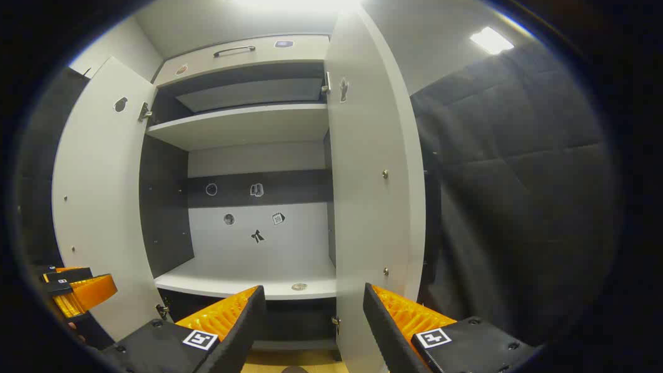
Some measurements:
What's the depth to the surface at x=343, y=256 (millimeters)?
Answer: 299 mm.
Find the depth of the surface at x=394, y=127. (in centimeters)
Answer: 13.5 cm.
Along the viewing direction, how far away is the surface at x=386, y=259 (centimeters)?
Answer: 15.1 cm.
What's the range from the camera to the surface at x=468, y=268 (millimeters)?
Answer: 667 mm.
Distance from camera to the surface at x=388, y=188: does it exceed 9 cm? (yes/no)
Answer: Yes.
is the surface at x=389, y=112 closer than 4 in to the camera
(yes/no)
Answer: No.
